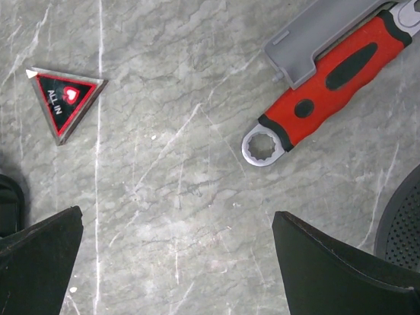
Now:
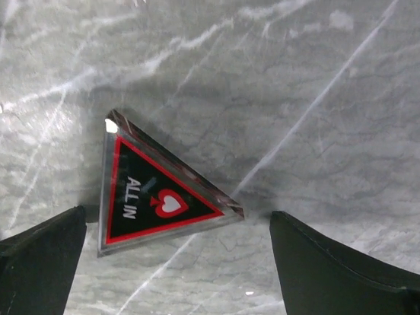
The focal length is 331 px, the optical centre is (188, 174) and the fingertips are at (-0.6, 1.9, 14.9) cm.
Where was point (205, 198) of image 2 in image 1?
[84, 82]
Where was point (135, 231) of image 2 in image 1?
[66, 120]
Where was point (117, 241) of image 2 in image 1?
[63, 131]
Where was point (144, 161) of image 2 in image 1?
[50, 78]
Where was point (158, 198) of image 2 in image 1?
[64, 93]
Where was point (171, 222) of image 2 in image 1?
[78, 104]
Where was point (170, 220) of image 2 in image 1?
[76, 103]
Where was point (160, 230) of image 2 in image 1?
[77, 113]
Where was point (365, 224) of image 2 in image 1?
[175, 51]
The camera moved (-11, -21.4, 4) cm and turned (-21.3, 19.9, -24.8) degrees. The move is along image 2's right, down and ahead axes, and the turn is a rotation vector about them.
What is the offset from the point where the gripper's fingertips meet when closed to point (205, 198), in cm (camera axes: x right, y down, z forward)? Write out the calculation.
Match in image 1: (84, 82)
Lens distortion: small
Corrected for the turn = (84, 82) rotated by (21.3, -19.9, 24.8) degrees = (0, -198)
Shift in y = -198 - 198 = -396 px
Pixels from centre = -198 - 174 = -372 px
Depth = (focal length * move down - pixels from centre * move ahead) / shift = (331 * (-21.4) - (-372) * 4) / (-396) = (-7083.4 - (-1488)) / (-396) = -5595.4 / (-396) = 14.1 cm
Right of the camera = (x - centre x) * depth / focal length = (205 - 188) * 14.1 / 331 = 0.7 cm
Down from the camera = (y - centre y) * depth / focal length = (198 - 174) * 14.1 / 331 = 1.0 cm
Offset = (right, down, depth) - fingertips = (0.7, 1.0, 14.1) - (-0.6, 1.9, 14.9) = (1.3, -0.9, -0.8) cm
Would closing now pinch that exact spot? maybe
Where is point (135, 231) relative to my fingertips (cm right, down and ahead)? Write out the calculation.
Match in image 1: (66, 120)
Lens distortion: small
Corrected for the turn = (66, 120) rotated by (21.3, -19.9, 24.8) degrees = (-46, -155)
Shift in y = -155 - 231 = -386 px
Pixels from centre = -155 - 174 = -329 px
Depth = (focal length * move down - pixels from centre * move ahead) / shift = (331 * (-21.4) - (-329) * 4) / (-386) = (-7083.4 - (-1316)) / (-386) = -5767.4 / (-386) = 14.9 cm
Right of the camera = (x - centre x) * depth / focal length = (135 - 188) * 14.9 / 331 = -2.4 cm
Down from the camera = (y - centre y) * depth / focal length = (231 - 174) * 14.9 / 331 = 2.6 cm
Offset = (right, down, depth) - fingertips = (-2.4, 2.6, 14.9) - (-0.6, 1.9, 14.9) = (-1.8, 0.7, 0.0) cm
Would closing now pinch that exact spot? yes
